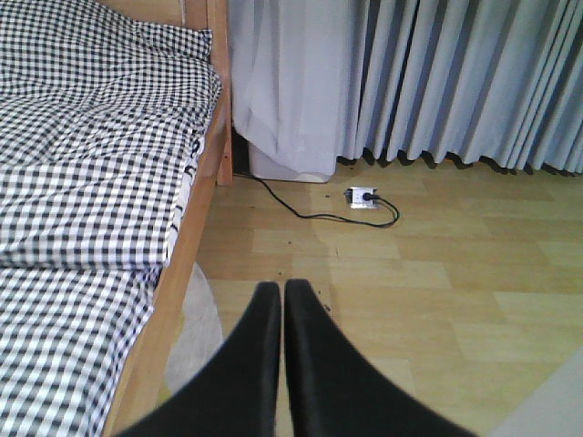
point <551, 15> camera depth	161 centimeters
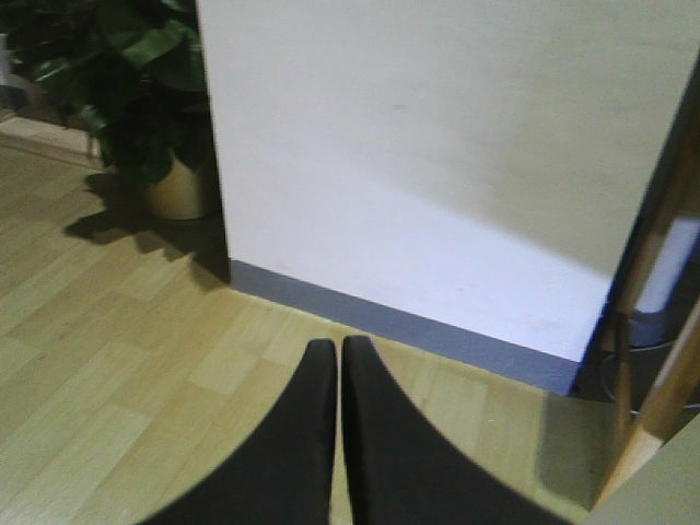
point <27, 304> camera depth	147 centimeters
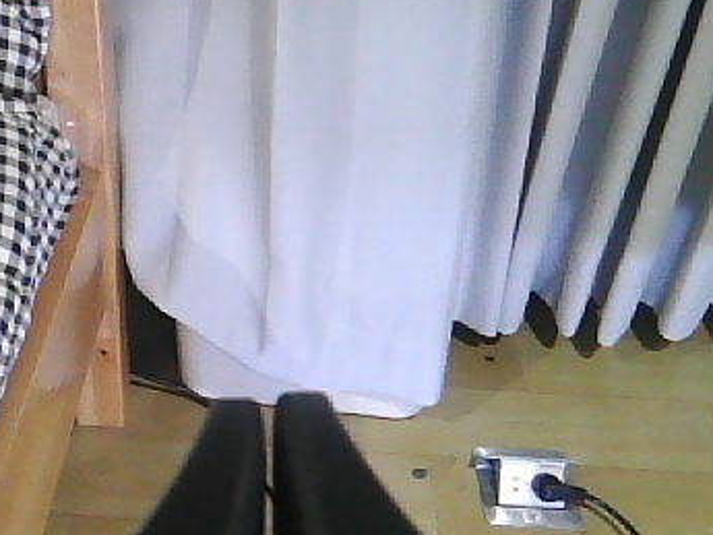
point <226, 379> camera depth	135 centimeters
